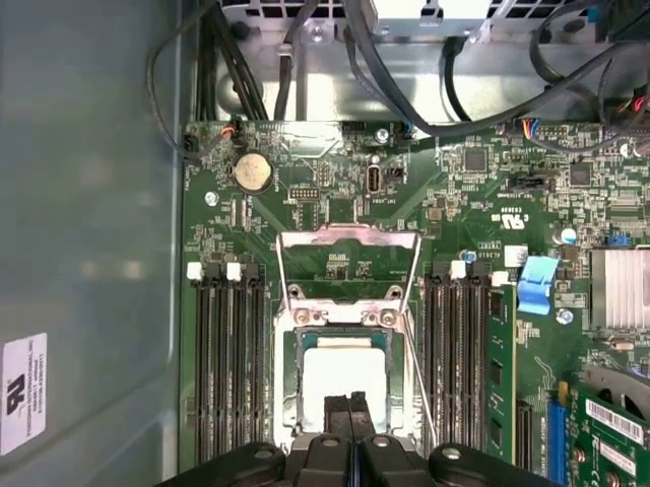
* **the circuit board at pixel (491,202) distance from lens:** 22 cm
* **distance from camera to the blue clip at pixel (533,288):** 22 cm
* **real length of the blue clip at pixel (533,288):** 3 cm
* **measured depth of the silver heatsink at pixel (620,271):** 21 cm
